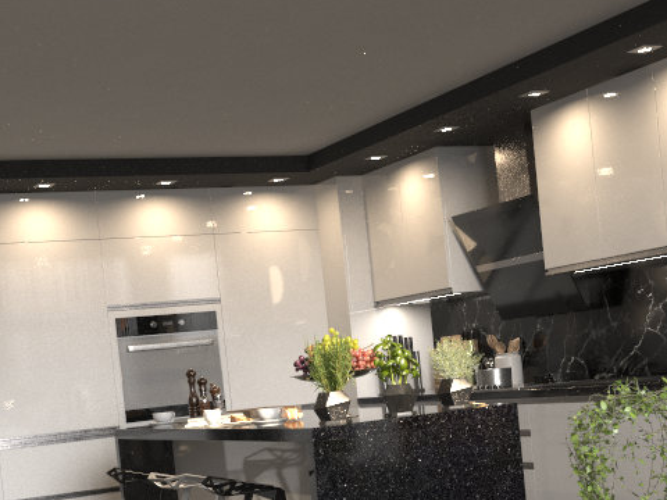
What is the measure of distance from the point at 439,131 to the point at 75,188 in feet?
7.03

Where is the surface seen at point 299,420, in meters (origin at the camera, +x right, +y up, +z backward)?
(-0.14, -0.71, -5.06)

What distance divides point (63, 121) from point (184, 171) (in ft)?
4.34

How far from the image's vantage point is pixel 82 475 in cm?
702

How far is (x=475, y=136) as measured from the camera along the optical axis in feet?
22.7

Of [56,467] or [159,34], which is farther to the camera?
[56,467]

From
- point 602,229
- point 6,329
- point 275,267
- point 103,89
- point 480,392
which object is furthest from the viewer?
point 275,267

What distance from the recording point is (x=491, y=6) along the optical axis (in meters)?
4.77

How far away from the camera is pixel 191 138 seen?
21.6 feet

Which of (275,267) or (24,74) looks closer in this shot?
(24,74)

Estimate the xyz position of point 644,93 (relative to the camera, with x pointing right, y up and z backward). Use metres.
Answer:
(1.37, 0.68, -5.62)

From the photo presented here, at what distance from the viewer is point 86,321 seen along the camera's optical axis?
716 centimetres

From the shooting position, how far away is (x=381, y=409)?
5.39 meters

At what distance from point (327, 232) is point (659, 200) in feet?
9.08

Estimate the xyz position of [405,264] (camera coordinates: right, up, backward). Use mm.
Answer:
(429, -94, -7417)

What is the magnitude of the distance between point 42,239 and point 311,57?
259 centimetres

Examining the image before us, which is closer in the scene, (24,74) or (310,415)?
(24,74)

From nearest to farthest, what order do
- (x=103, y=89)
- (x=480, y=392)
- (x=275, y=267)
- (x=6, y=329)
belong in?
1. (x=103, y=89)
2. (x=480, y=392)
3. (x=6, y=329)
4. (x=275, y=267)

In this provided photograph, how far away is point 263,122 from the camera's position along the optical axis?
6406mm

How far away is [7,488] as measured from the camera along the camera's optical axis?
6798 millimetres

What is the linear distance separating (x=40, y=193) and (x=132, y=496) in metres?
1.99

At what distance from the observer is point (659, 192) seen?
218 inches

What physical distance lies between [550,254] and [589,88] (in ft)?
2.73
